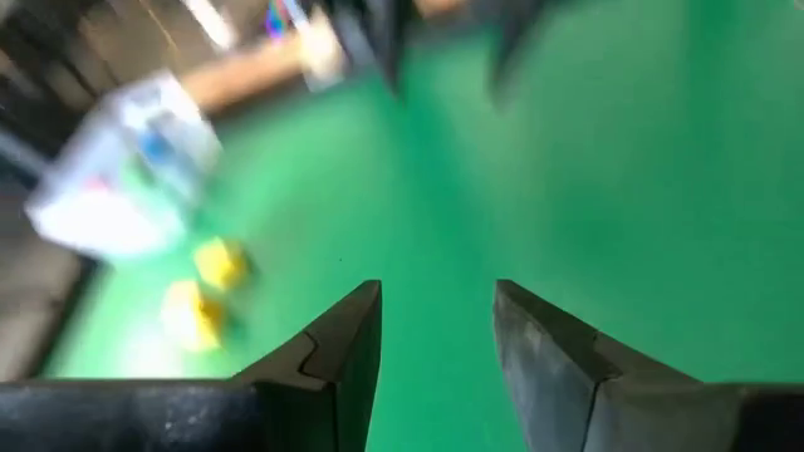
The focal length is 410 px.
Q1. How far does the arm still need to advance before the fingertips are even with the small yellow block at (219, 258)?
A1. About 9.3 inches, forward only.

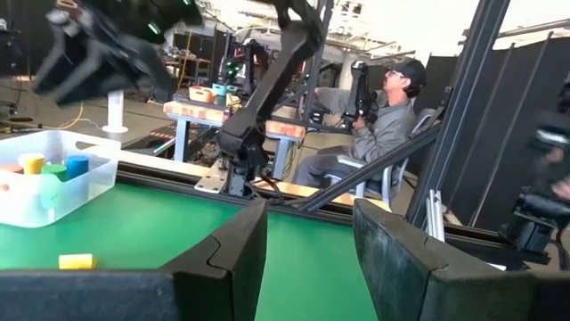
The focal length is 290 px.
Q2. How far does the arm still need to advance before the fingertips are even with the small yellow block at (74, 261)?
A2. About 6.3 inches, forward only.

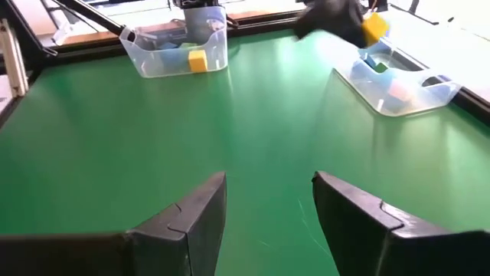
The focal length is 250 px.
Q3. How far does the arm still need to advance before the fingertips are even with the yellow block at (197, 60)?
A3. About 16.6 inches, forward only.

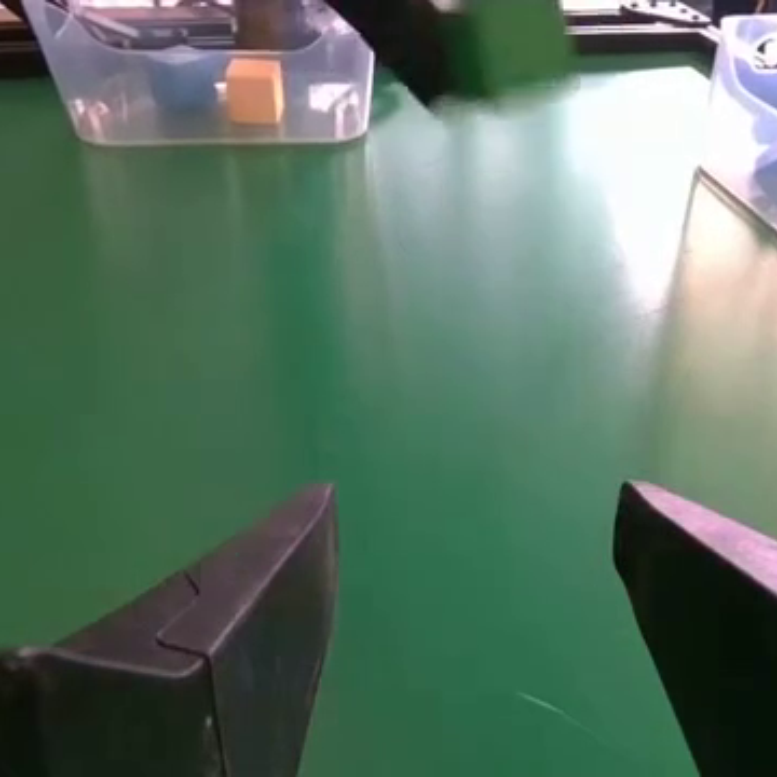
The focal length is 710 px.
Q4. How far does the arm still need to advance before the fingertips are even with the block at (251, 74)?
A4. About 14.3 inches, forward only.

